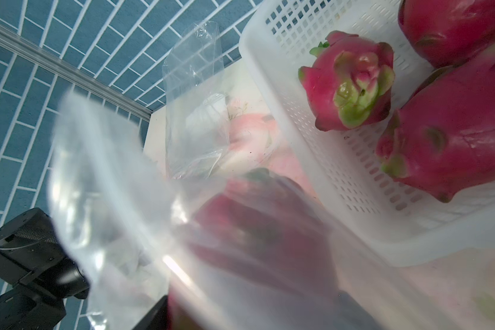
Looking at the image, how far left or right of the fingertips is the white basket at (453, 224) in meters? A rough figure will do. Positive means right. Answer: 0.13
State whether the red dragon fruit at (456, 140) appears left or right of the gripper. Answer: right
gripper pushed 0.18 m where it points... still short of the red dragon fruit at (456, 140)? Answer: No
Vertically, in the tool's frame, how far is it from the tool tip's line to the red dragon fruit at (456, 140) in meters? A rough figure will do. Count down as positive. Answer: -0.05
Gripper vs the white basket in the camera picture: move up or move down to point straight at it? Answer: up
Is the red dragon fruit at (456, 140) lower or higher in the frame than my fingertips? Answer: Higher
